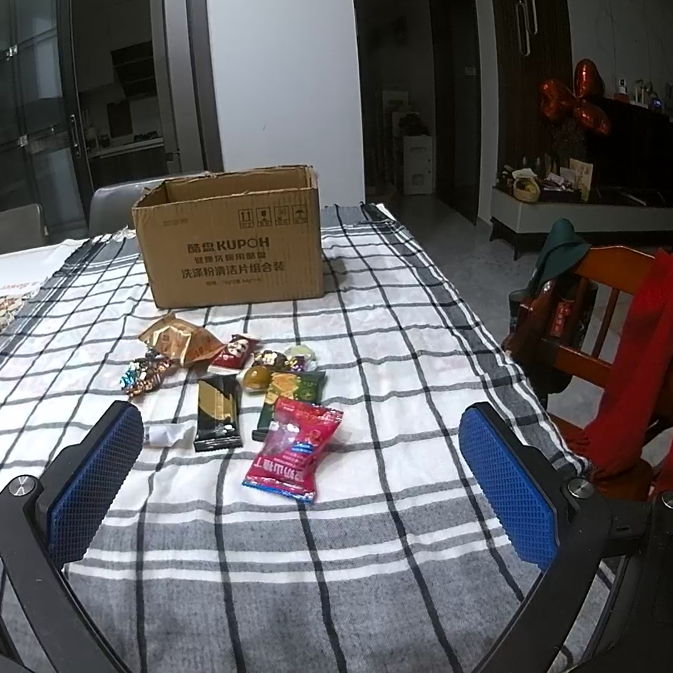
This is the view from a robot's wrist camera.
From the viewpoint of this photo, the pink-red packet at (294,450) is 27.0 cm away.
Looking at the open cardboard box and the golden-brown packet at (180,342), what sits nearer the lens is the golden-brown packet.
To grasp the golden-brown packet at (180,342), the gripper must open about 4.6 cm.
